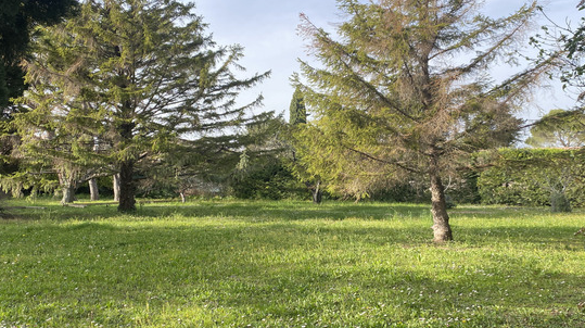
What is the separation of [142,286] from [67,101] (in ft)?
34.7

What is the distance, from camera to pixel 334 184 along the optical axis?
979cm

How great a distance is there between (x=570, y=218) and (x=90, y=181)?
21.2 metres

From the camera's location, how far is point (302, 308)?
4.80 meters

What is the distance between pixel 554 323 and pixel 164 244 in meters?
6.90

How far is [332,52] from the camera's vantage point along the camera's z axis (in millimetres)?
8549

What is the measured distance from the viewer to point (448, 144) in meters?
8.84

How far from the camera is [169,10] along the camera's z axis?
15.4m

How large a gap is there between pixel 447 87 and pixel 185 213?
993 cm

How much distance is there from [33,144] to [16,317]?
34.7ft

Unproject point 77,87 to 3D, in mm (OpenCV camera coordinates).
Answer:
(-6960, -2478, 13916)

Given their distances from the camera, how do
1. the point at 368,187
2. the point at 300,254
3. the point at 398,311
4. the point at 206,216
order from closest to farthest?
the point at 398,311 < the point at 300,254 < the point at 368,187 < the point at 206,216

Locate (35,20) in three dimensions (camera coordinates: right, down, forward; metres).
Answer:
(-2.07, -1.16, 3.43)

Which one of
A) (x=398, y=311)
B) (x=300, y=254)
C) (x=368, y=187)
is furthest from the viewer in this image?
(x=368, y=187)

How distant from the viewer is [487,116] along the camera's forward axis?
8536 mm

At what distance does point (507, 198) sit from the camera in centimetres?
2144

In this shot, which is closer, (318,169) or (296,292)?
(296,292)

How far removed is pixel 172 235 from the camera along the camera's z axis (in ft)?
33.3

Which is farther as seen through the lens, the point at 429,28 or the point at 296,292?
the point at 429,28

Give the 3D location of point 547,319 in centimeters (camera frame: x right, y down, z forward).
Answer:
(246, 150, 437)

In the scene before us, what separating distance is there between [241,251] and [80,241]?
3751 mm

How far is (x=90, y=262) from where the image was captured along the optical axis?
290 inches

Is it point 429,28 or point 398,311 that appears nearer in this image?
point 398,311
